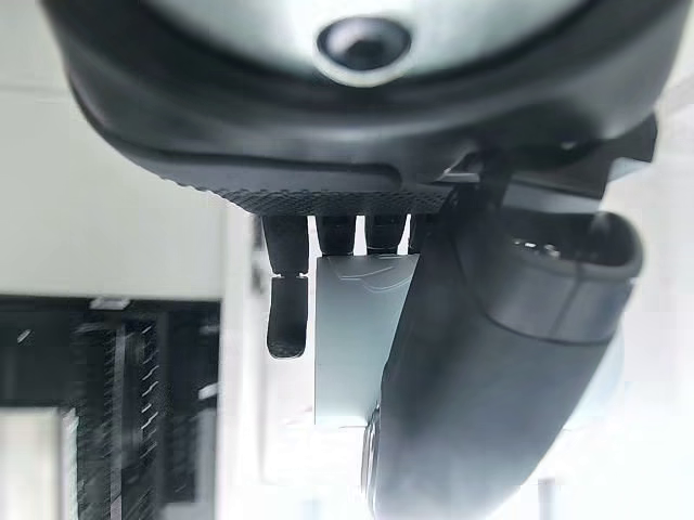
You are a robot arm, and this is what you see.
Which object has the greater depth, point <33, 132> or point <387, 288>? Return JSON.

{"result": "point <33, 132>"}

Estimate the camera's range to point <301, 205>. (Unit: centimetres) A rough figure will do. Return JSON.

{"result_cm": 12}

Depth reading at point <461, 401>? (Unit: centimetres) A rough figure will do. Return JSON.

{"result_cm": 7}

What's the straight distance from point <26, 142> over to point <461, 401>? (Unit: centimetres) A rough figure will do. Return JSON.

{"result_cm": 83}

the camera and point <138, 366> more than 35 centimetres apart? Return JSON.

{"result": true}

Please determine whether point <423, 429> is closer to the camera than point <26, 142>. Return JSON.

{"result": true}

